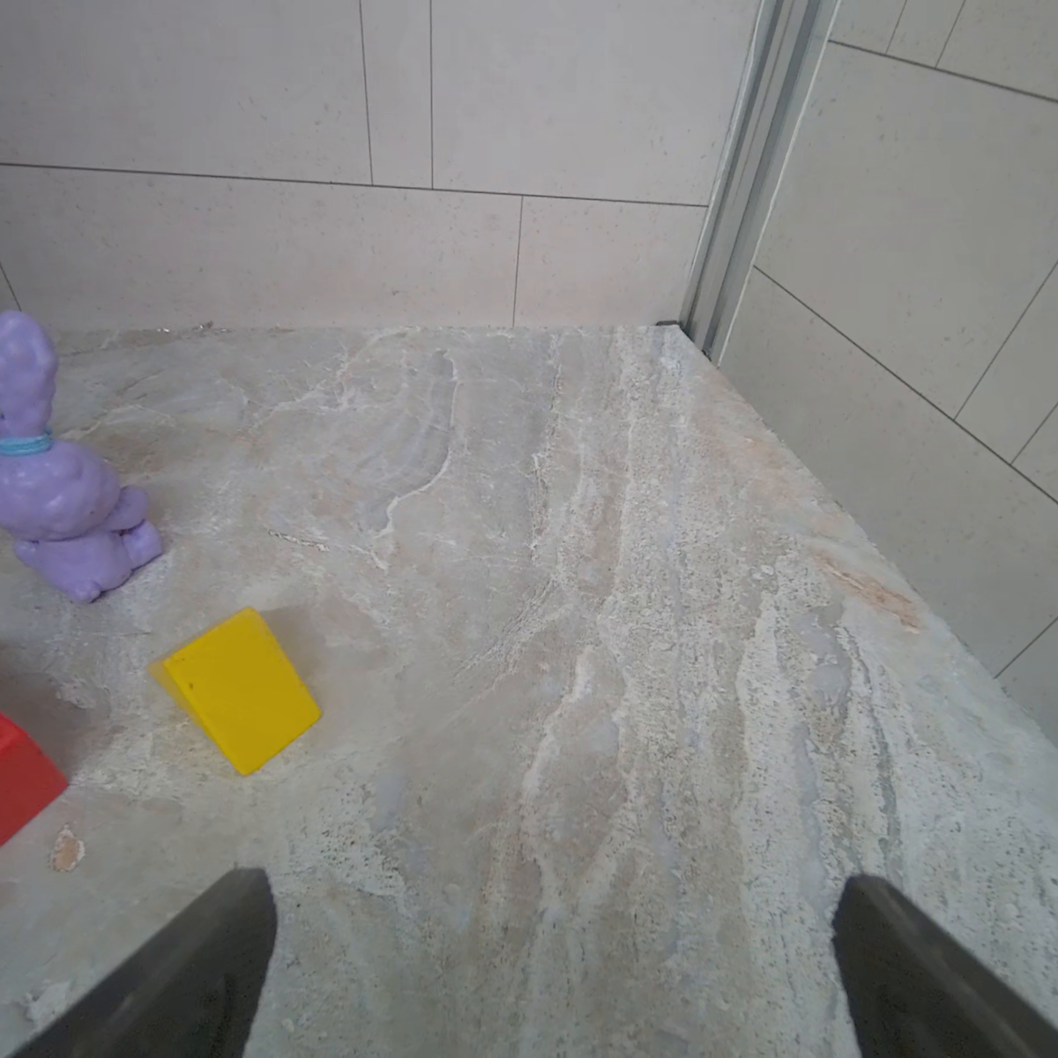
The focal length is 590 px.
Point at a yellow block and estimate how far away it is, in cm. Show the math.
Position in the image: (233, 677)
Endpoints: (200, 636), (279, 751)
Size in the image = sqrt((279 - 200)^2 + (751 - 636)^2) = 140 px
Real size: about 4.2 cm
Distance = focal length * real size / size in the image = 590 * 4.2 / 140 = 17.7 cm
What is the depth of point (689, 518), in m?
0.31
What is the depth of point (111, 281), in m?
0.37
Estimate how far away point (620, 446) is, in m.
0.35
